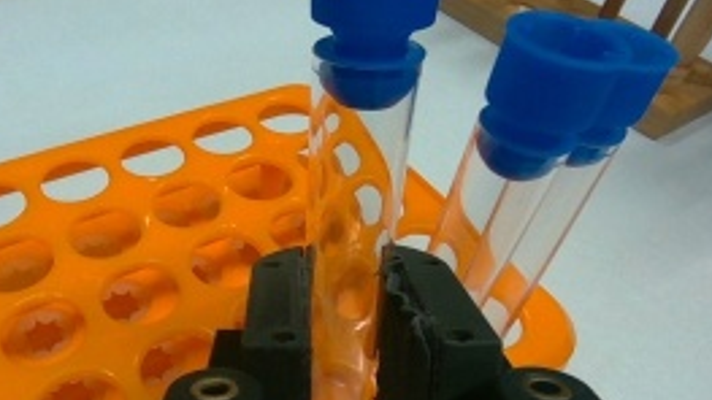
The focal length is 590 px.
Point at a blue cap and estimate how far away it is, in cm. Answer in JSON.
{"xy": [559, 63], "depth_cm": 7.3}
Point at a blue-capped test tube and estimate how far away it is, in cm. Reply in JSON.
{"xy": [651, 63], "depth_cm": 8.6}
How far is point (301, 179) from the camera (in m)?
0.166
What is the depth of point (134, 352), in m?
0.126
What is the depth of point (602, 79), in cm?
7.5
